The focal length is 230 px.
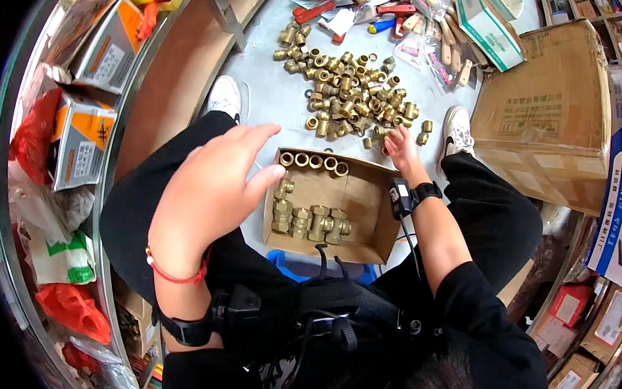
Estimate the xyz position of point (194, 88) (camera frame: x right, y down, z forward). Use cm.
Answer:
(-26.7, -23.1, 42.0)

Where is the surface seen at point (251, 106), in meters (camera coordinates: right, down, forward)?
(-0.156, -0.224, 0.545)

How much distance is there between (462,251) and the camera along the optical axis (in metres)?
0.250

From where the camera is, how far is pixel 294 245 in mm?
550

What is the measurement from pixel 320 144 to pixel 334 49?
0.271 metres

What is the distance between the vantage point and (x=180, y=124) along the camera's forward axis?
427 mm

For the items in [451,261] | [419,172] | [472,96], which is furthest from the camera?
[472,96]

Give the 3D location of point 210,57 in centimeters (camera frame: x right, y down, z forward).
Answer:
(-23.5, -30.4, 40.9)

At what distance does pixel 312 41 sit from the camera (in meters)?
0.522

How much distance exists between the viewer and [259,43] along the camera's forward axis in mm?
506

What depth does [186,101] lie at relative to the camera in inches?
16.63

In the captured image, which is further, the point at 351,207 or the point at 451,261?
the point at 351,207

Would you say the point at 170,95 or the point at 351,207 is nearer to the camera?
the point at 170,95

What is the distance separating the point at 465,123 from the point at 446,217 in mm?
422

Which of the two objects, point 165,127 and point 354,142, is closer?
point 165,127

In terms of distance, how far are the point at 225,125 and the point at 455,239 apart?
0.498m

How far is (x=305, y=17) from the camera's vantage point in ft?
1.544

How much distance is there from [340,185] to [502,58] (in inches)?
25.14

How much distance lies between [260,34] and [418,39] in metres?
0.465

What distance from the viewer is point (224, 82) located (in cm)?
48.8

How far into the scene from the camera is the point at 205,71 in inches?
16.28

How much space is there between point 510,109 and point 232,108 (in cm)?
73.6

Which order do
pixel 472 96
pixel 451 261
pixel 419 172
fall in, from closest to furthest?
pixel 451 261
pixel 419 172
pixel 472 96
